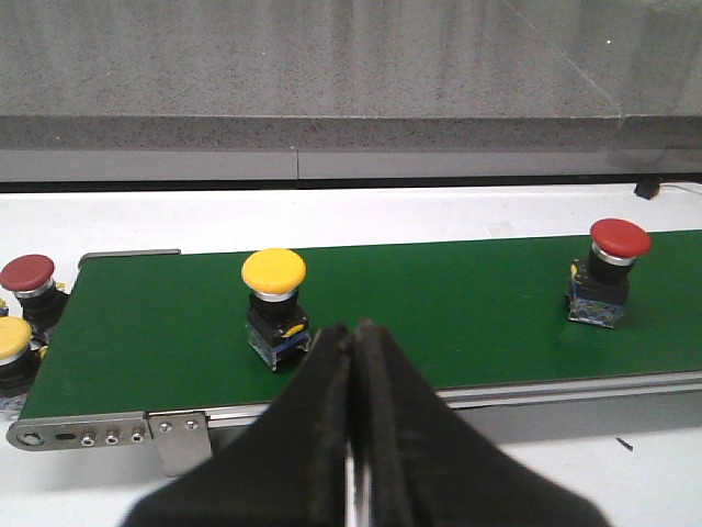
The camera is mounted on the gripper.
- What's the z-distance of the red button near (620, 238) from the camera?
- 36.4 cm.
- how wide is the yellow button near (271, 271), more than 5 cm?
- No.
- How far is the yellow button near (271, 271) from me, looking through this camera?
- 32.7 cm.
